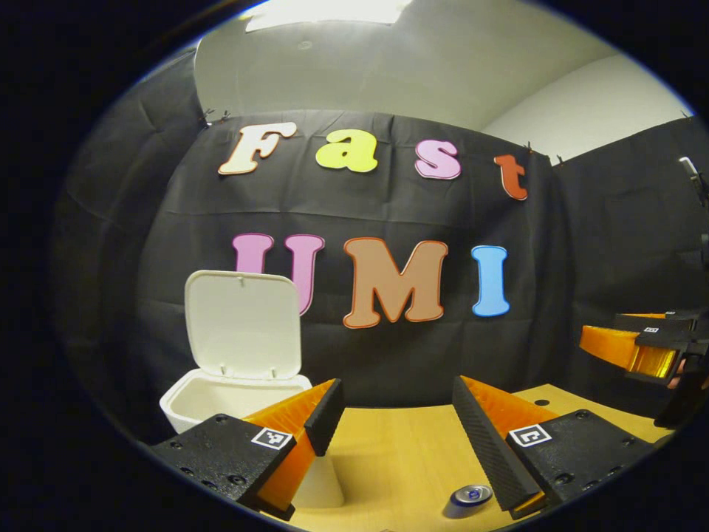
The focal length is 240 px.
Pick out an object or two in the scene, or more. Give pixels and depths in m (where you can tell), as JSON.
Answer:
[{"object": "wooden table", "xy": [398, 451]}, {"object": "pop can", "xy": [472, 493]}, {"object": "white desktop bin", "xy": [221, 395], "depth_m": 0.289}, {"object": "black cloth wall", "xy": [383, 355], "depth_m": 0.688}]

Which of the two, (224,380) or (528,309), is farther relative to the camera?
(528,309)

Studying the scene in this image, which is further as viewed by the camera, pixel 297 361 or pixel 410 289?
pixel 410 289

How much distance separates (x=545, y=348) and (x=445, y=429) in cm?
50.6

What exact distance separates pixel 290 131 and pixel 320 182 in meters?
0.344

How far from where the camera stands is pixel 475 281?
70.8 cm

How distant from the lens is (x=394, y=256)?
71.5cm

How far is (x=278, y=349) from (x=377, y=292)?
1.355 feet

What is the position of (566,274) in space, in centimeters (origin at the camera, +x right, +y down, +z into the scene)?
(80.0, 3.6, 62.0)

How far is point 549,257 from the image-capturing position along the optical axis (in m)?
0.646

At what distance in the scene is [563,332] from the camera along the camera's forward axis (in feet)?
1.930

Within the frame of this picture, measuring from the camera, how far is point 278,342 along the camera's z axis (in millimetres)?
344

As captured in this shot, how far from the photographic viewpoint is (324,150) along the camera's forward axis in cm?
77.7

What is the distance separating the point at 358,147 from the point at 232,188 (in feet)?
1.632

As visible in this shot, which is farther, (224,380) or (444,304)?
(444,304)

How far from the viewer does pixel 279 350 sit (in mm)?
344

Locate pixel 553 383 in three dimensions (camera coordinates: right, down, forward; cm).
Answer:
(75.9, 54.9, 56.0)

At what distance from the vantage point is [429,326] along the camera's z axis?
70.3cm
